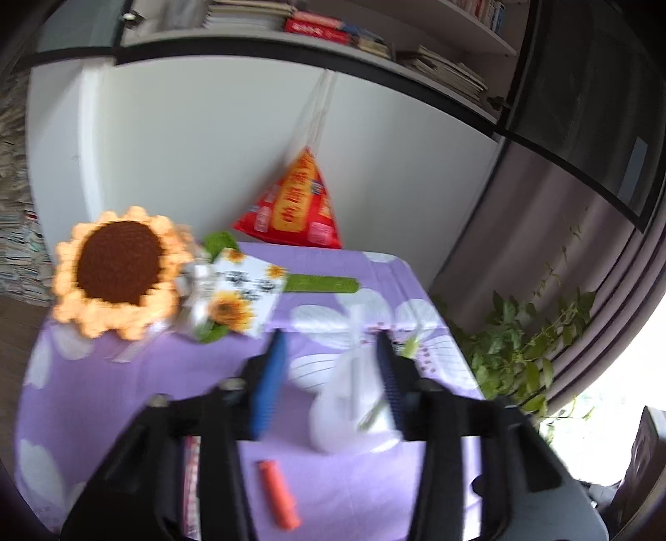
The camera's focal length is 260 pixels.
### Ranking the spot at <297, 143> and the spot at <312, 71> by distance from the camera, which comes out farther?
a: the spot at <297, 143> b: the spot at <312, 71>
a

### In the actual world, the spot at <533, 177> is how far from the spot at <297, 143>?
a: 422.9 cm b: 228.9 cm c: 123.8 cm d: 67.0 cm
d

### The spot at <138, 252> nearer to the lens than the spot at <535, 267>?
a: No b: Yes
b

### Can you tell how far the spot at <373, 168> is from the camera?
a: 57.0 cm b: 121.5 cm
a

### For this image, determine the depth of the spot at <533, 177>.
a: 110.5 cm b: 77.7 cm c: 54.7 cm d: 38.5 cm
c

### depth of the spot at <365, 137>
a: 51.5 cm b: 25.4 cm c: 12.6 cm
a

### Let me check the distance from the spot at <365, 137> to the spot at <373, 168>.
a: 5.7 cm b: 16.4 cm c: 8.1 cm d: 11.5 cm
c

